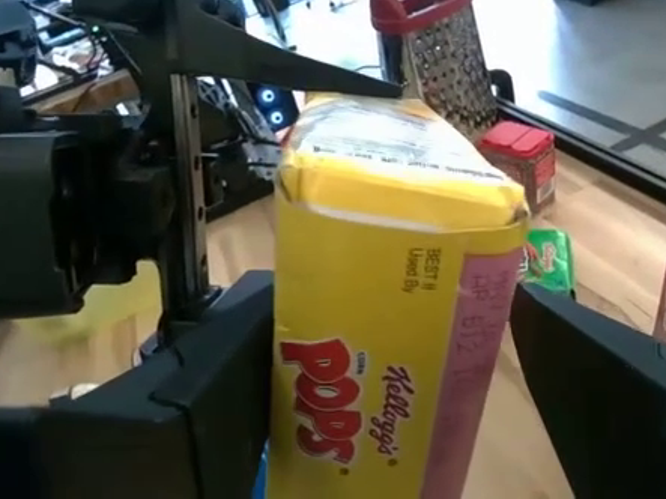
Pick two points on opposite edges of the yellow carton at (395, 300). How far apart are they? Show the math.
Actual size ≈ 3.5 cm
Edges: (275, 296), (508, 304)
Apparent size = sqrt((508 - 275)^2 + (304 - 296)^2) = 233 px
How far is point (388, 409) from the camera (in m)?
0.077
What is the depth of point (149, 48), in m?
0.176
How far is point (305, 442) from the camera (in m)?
0.081
